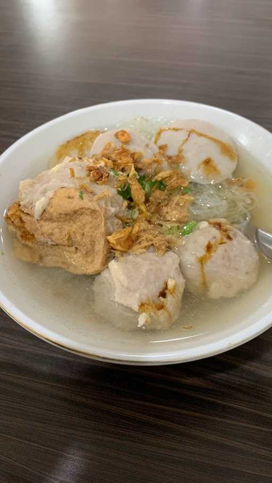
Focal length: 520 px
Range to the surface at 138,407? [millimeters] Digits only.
261
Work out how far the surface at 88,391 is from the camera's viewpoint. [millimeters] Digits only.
268
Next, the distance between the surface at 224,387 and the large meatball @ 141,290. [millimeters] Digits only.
66
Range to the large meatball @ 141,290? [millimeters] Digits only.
274
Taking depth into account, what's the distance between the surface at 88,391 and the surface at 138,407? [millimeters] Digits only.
28
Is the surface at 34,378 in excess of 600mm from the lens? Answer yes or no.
No
